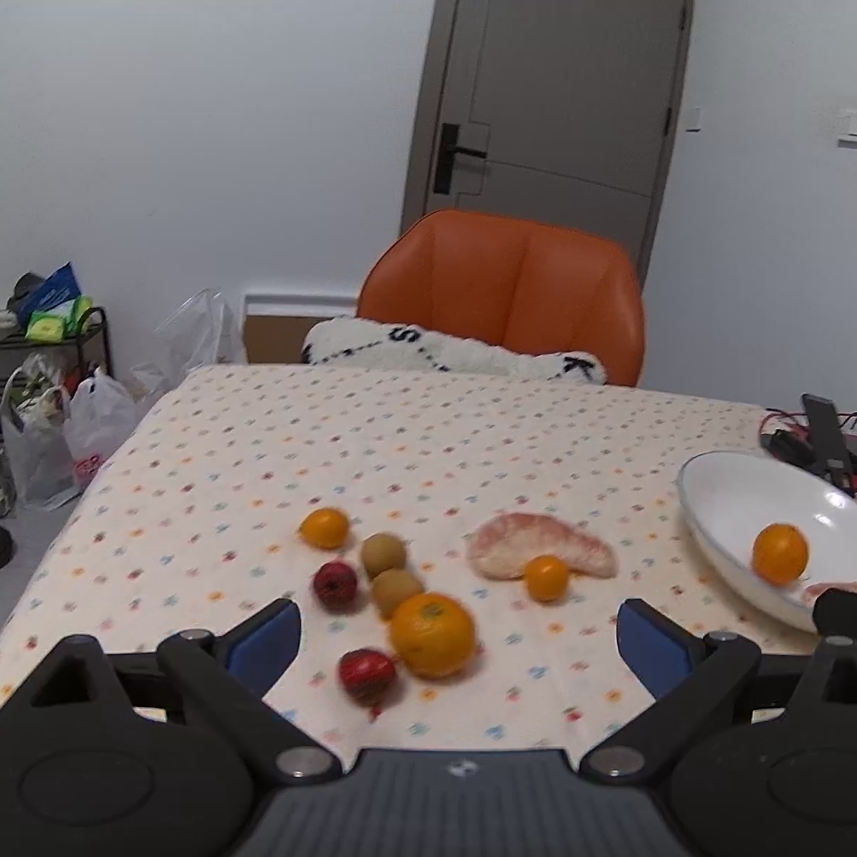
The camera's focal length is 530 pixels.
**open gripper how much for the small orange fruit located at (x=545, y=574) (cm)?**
Best guess: 2.4 cm.

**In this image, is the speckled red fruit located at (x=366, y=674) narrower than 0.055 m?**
Yes.

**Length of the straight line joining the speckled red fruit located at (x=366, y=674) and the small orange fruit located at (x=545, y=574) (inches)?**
About 4.5 in.

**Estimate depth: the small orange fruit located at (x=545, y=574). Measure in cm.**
It's 27.6 cm away.

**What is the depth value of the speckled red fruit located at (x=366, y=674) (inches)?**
Roughly 8.0 in from the viewpoint.

